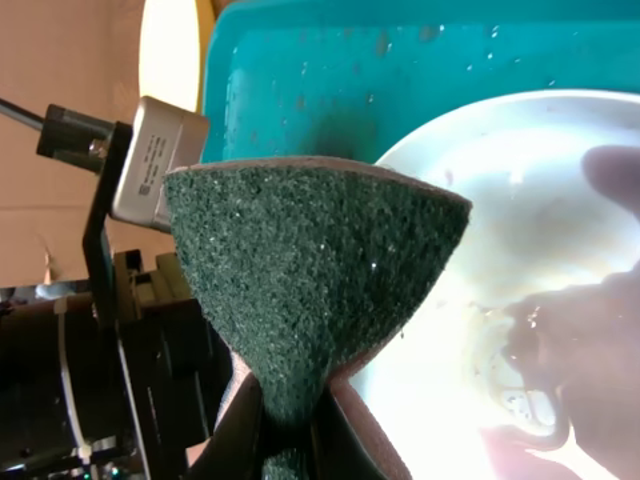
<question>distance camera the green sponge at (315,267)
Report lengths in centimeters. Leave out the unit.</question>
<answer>7.6</answer>
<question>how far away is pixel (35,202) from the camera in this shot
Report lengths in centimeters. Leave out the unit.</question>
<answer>77.2</answer>
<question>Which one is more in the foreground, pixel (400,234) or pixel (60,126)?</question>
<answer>pixel (400,234)</answer>
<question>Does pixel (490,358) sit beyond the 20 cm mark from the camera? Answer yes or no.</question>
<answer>No.</answer>
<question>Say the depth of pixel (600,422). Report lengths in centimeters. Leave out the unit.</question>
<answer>13.1</answer>
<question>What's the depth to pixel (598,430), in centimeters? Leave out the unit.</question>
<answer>13.2</answer>
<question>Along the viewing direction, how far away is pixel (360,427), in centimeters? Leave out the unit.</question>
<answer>7.2</answer>
